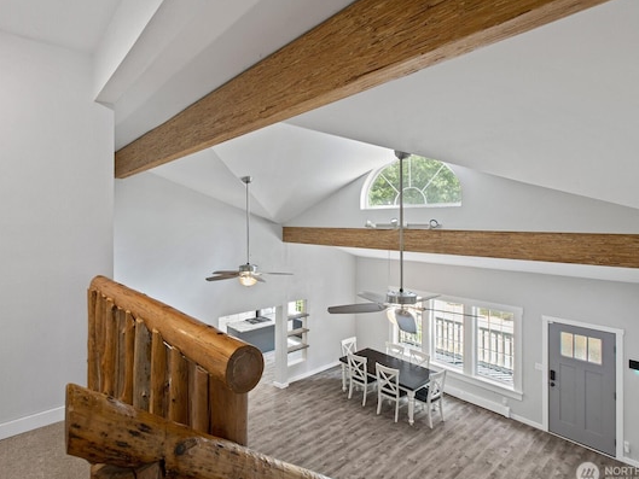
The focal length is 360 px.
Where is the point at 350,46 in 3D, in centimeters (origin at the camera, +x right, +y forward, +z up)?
(11, 125, 67)

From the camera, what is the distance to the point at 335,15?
1306 mm

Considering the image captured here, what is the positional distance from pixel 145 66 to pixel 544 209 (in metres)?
4.03

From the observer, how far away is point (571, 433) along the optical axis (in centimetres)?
577

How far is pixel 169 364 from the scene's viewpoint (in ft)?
3.31

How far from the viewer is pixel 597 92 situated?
5.29 feet

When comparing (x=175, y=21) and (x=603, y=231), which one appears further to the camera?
(x=603, y=231)

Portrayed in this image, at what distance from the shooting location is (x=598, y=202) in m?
3.64

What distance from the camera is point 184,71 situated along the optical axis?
1938mm

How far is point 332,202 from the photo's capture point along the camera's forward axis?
6.59 meters

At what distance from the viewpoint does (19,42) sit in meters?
2.04

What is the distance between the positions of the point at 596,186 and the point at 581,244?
1.22 metres

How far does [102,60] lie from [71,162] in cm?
67

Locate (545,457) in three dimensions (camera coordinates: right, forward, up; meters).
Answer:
(3.22, 5.41, -3.13)

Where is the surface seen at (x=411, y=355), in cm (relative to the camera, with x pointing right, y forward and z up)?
(188, 762, -239)

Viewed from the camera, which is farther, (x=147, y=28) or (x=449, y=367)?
(x=449, y=367)

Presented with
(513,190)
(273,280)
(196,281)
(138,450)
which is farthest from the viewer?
(273,280)

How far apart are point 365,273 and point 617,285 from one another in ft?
14.5

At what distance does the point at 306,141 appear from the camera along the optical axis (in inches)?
170

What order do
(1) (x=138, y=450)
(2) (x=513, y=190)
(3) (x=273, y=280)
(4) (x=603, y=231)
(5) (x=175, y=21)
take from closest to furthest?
(1) (x=138, y=450) → (5) (x=175, y=21) → (4) (x=603, y=231) → (2) (x=513, y=190) → (3) (x=273, y=280)

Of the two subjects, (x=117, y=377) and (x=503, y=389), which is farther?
(x=503, y=389)

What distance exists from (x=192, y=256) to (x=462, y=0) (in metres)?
5.57

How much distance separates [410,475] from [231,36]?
217 inches
